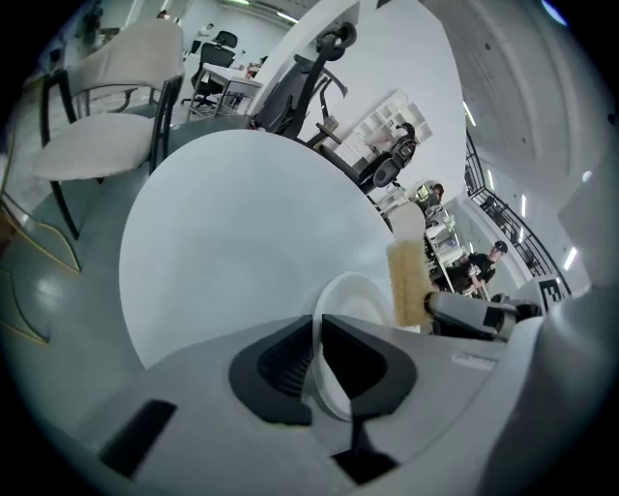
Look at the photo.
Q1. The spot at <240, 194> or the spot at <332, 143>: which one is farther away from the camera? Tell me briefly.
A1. The spot at <332, 143> is farther.

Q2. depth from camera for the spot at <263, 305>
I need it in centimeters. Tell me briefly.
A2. It's roughly 9.9 centimetres from the lens.

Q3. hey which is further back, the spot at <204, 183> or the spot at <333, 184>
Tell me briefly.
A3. The spot at <333, 184>, it's more distant.

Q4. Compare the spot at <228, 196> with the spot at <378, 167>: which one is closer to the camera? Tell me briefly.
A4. The spot at <228, 196> is in front.

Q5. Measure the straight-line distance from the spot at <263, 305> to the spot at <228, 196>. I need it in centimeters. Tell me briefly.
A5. Approximately 10.0 centimetres.

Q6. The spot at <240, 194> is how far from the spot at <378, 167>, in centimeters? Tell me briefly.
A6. I get 214.3 centimetres.

